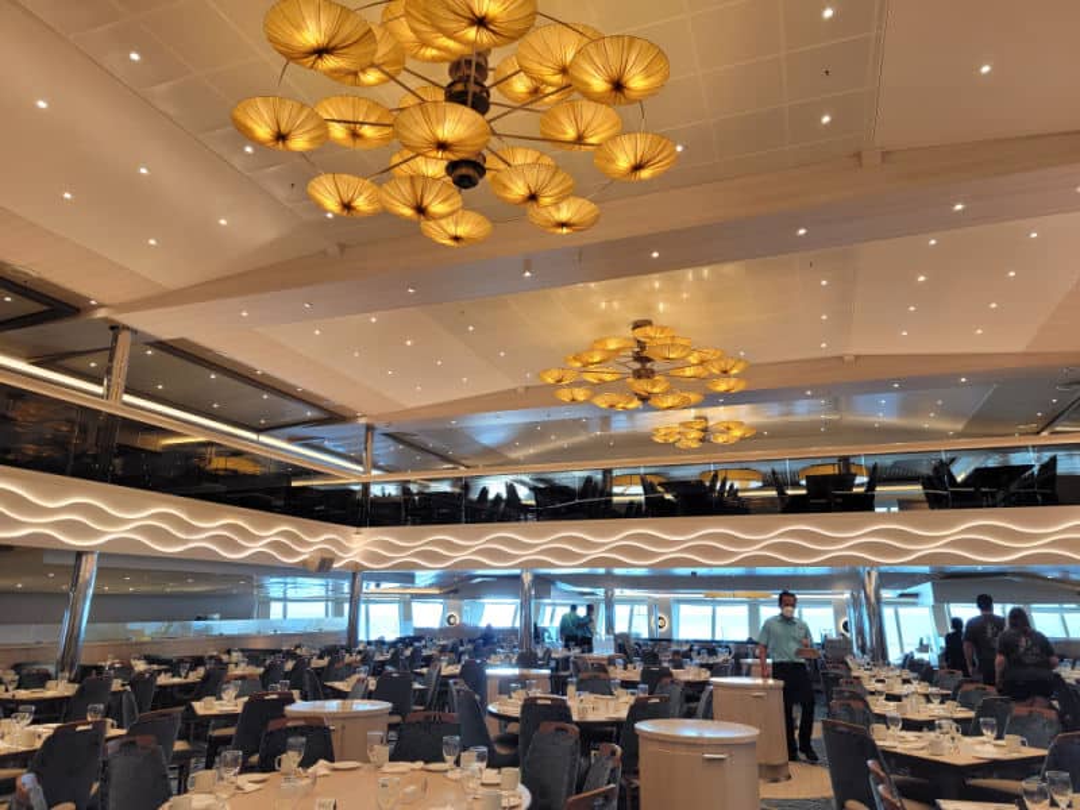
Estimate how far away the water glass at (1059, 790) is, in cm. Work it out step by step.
Edges: (1055, 770), (1065, 809)
Physical span: about 16.1 cm
Span in the image = sqrt((1065 - 1055)^2 + (809 - 770)^2) = 40 px
Focal length: about 750 px
Depth = focal length * physical span / span in the image = 750 * 16.1 / 40 = 301.9 cm
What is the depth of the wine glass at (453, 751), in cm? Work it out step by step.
Edges: (452, 735), (452, 767)
Physical span: about 16.5 cm
Span in the image = 767 - 735 = 32 px
Depth = focal length * physical span / span in the image = 750 * 16.5 / 32 = 386.7 cm
